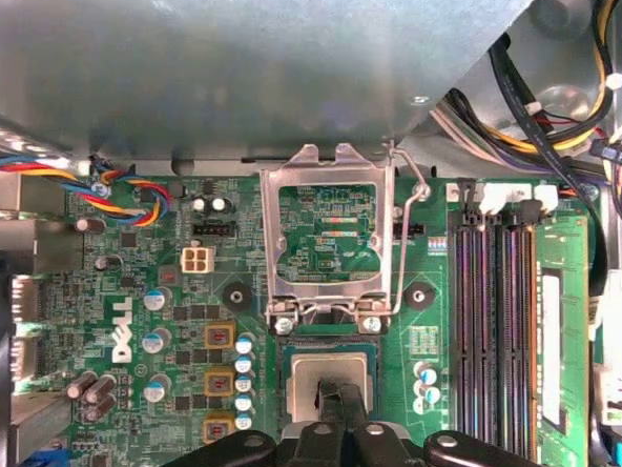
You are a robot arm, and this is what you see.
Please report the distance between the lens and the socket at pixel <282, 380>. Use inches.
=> 6.7 in
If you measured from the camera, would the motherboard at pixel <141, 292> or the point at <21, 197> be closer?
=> the point at <21, 197>
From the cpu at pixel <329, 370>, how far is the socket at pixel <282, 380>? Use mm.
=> 20 mm
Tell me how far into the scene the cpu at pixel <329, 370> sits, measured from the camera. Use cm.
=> 16.5 cm
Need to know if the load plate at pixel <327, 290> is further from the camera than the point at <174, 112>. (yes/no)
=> yes
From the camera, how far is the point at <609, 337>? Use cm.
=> 18.1 cm
